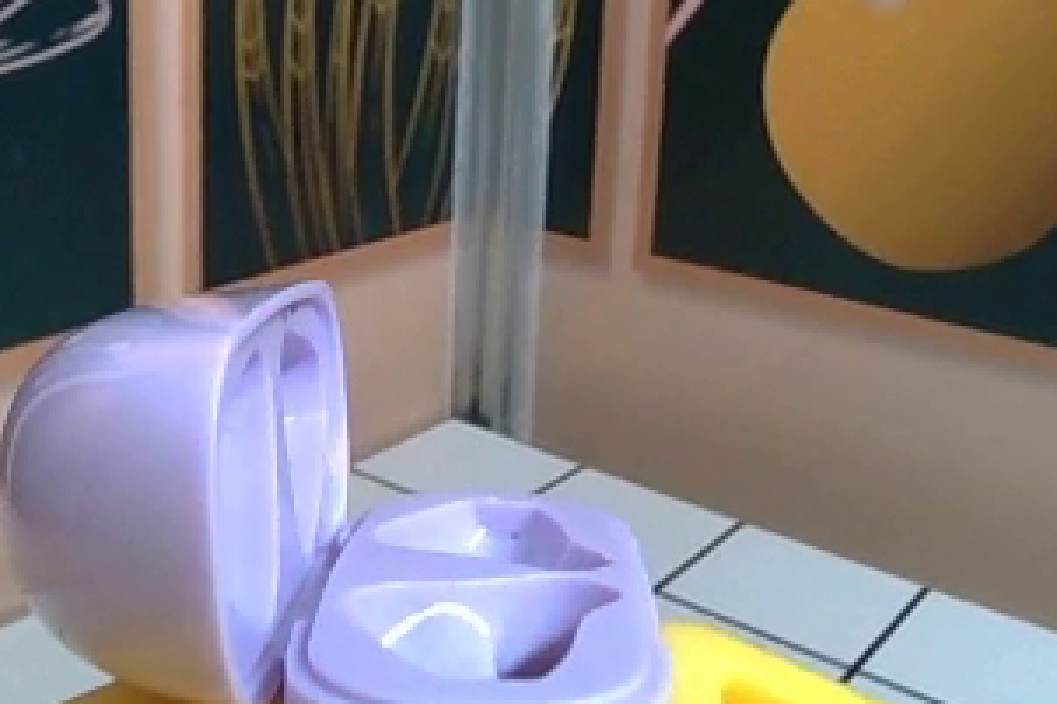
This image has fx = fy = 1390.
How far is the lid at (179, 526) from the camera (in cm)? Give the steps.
Real size ≈ 2.0 cm
Opposite edges: (165, 311), (191, 699)
Size in pixels = √((191 − 165)² + (699 − 311)²) = 389 px
Distance from the camera = focal length × real size / size in pixels = 1390 × 2.0 / 389 = 7.1 cm
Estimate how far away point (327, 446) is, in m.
0.090
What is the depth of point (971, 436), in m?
0.727
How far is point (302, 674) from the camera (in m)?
0.068
